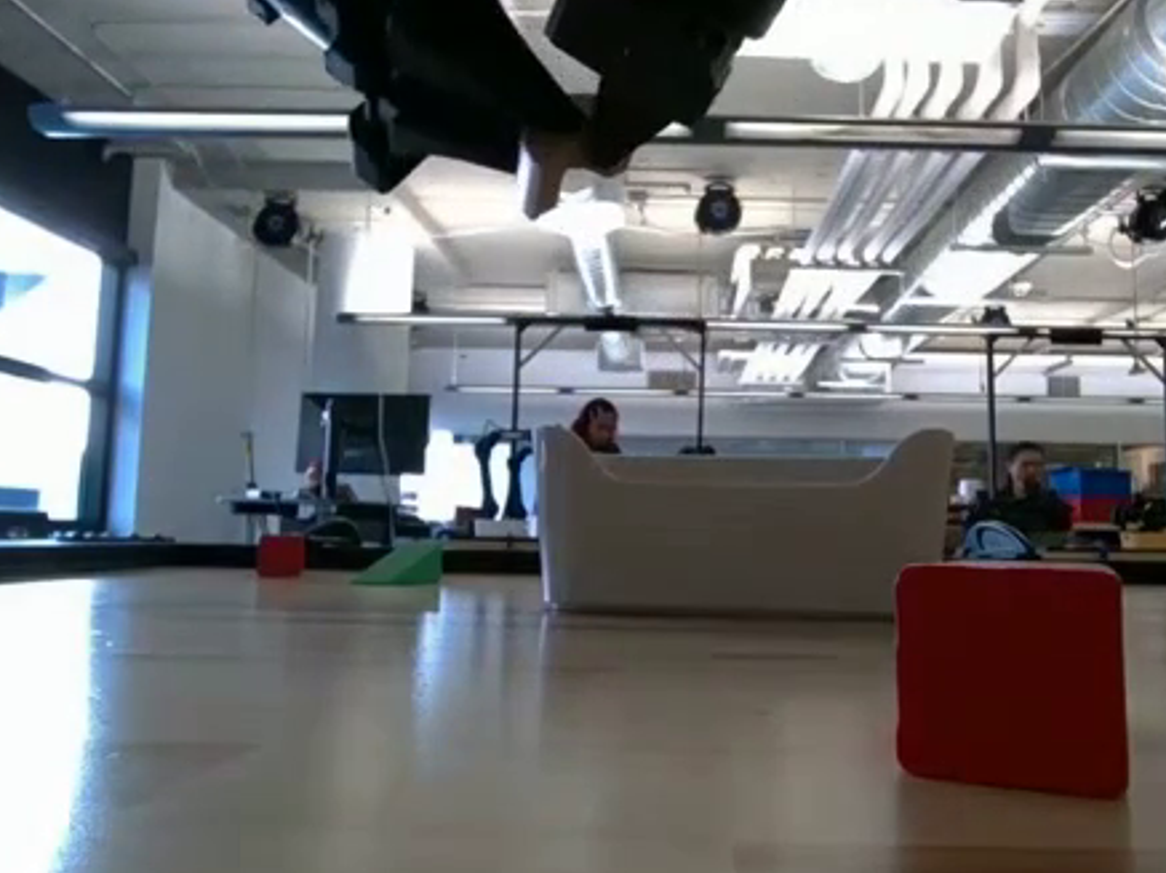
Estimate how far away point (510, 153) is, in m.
0.381
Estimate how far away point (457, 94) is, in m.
0.387
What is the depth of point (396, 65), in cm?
39.0
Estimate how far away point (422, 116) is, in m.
0.380
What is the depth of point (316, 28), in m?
0.360
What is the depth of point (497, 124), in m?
0.385
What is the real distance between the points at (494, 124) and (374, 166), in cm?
7.6
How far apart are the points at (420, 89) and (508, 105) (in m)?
0.063
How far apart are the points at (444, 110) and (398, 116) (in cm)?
2.0
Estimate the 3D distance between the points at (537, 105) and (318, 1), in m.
0.095
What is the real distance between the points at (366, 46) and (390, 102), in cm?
2.5
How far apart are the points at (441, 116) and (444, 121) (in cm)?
0.3
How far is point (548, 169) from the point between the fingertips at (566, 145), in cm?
1.5
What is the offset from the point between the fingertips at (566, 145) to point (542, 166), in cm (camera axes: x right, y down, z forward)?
-1.2, 0.6, 0.9
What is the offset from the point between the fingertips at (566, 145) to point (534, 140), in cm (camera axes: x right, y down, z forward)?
-1.5, -0.6, 1.0
